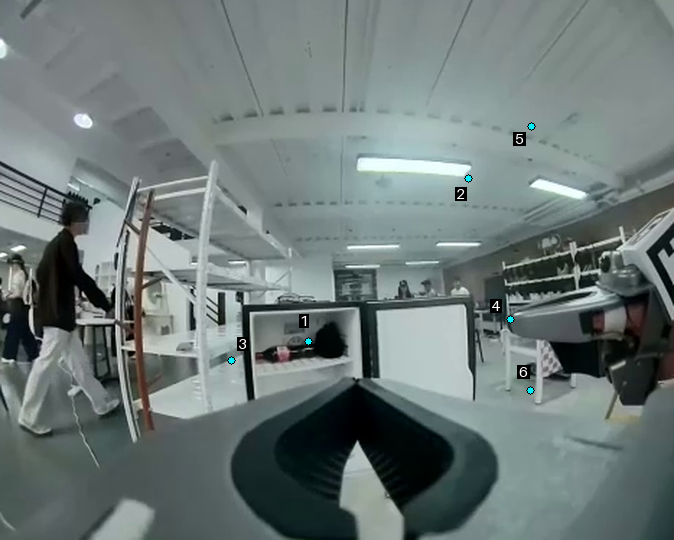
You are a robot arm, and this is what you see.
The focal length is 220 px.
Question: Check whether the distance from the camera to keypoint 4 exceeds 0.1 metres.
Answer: Yes.

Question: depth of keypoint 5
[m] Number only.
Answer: 1.52

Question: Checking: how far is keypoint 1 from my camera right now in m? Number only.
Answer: 0.89

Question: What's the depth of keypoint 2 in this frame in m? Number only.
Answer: 2.70

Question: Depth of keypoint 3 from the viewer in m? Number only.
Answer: 2.28

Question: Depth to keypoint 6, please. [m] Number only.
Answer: 1.85

